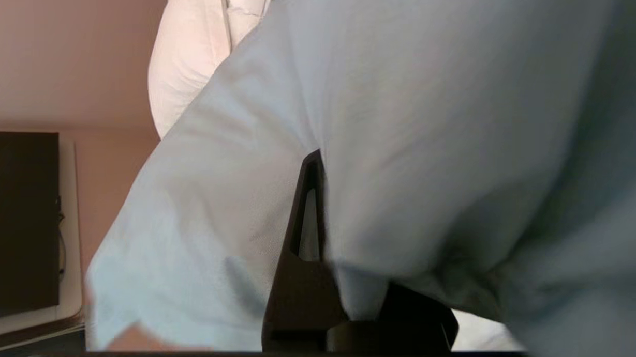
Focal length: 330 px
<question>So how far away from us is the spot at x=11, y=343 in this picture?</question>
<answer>~1.36m</answer>
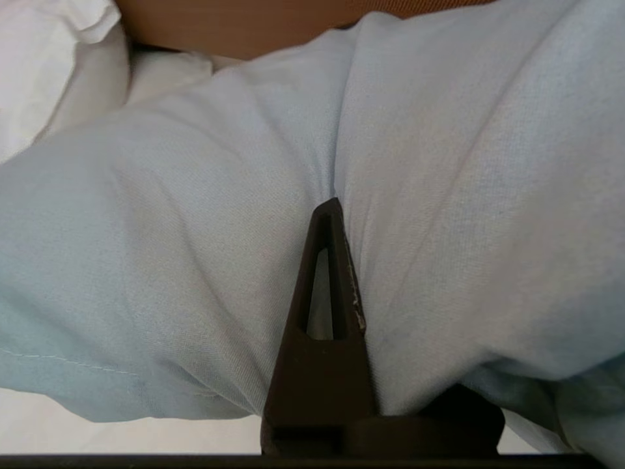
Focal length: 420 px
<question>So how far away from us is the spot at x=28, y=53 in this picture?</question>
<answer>~0.65m</answer>
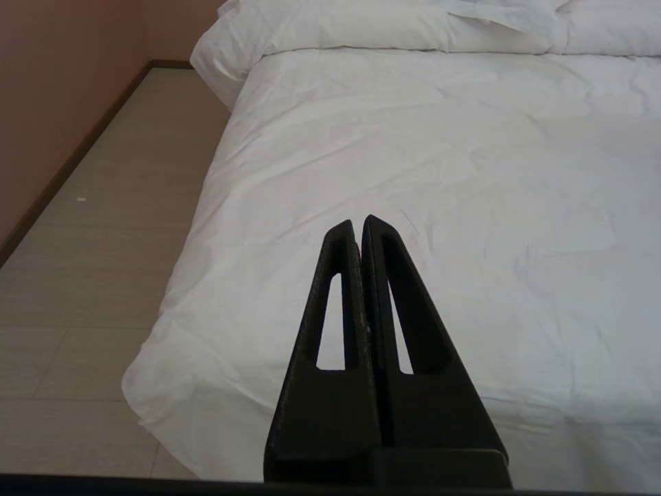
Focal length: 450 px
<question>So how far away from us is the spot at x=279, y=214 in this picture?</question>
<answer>~0.55m</answer>
